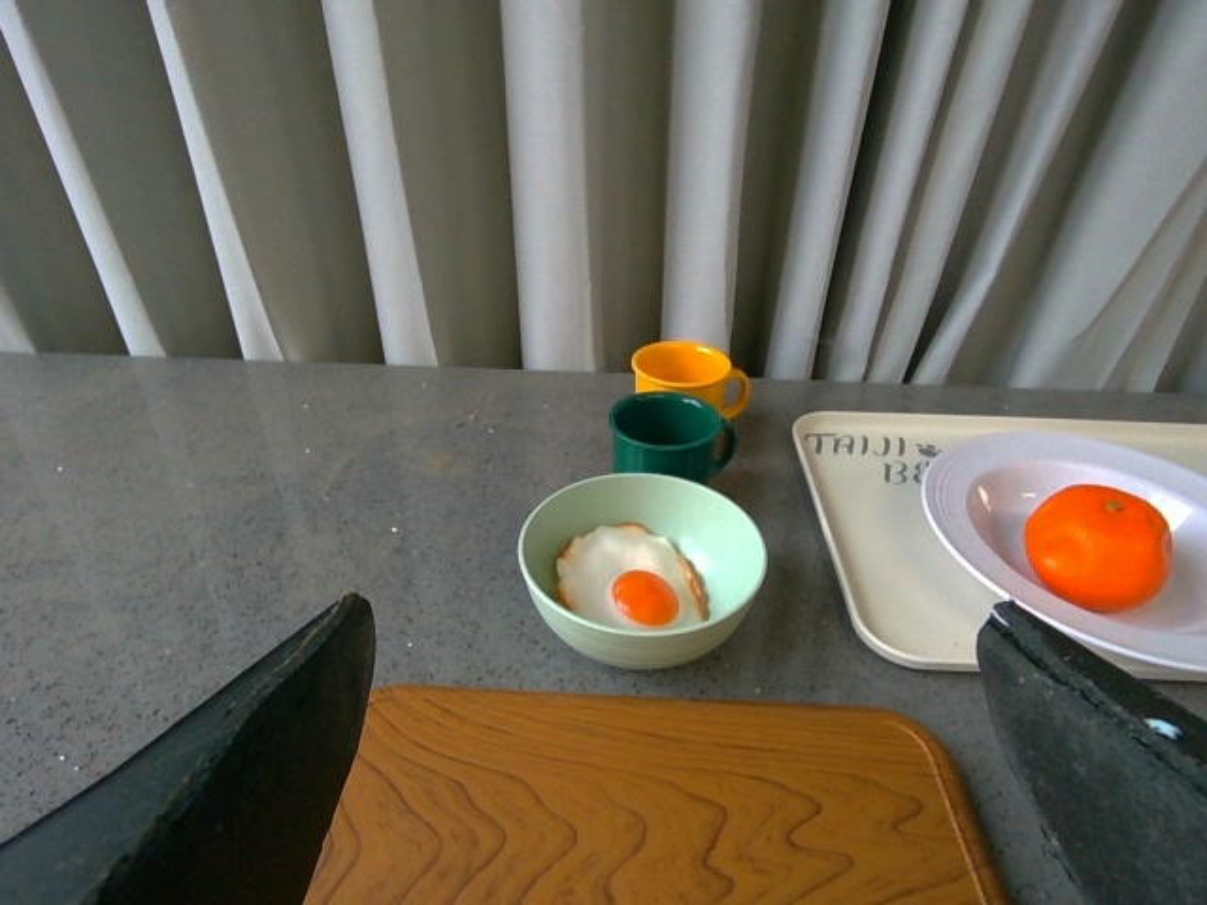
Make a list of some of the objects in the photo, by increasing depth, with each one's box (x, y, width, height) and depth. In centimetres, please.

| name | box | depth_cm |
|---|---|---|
| brown wooden board | [307, 686, 700, 219] | 31.5 |
| orange fruit | [1024, 485, 149, 128] | 40.4 |
| fried egg | [556, 522, 153, 108] | 41.1 |
| light green bowl | [519, 473, 249, 196] | 42.0 |
| cream tray | [792, 411, 415, 270] | 43.7 |
| white plate | [922, 432, 285, 239] | 50.5 |
| green mug | [609, 392, 128, 91] | 51.0 |
| gray curtain | [0, 0, 1207, 392] | 57.7 |
| yellow mug | [630, 339, 121, 80] | 60.0 |

